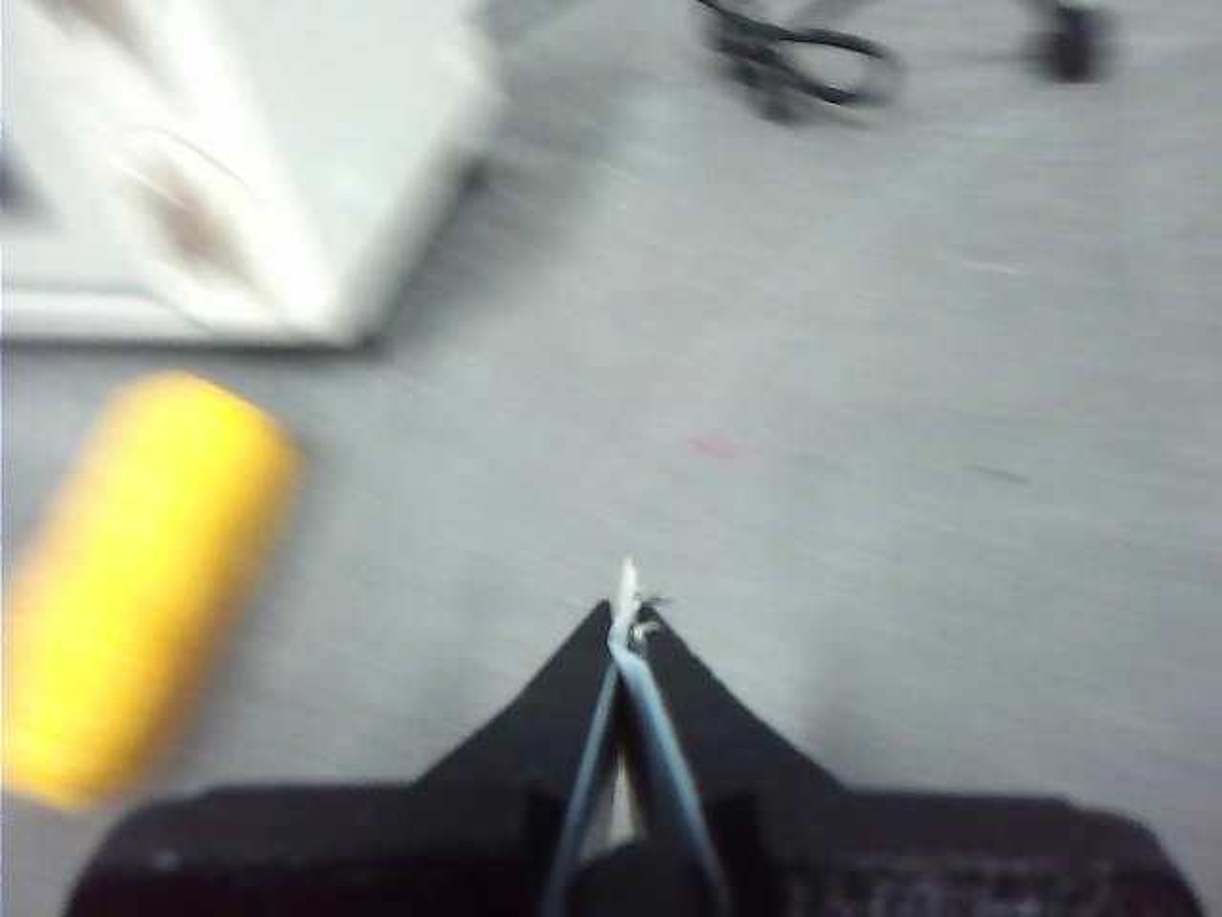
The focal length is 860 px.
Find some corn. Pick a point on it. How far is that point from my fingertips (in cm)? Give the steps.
Where the fingertips would meet: pixel (625, 621), depth ≈ 13.4 cm
Corn: pixel (134, 583), depth ≈ 23.0 cm
Ahead = object depth − fingertip depth = 23.0 − 13.4 = 9.6 cm
Right of the fingertips ≈ -13.1 cm
Down from the fingertips ≈ 0.8 cm
Distance = √(ahead² + right² + down²) = √(9.6² + (-13.1)² + 0.8²) = 16.3 cm
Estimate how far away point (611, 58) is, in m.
0.558
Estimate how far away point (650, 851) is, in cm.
7.8
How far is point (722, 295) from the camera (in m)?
0.356
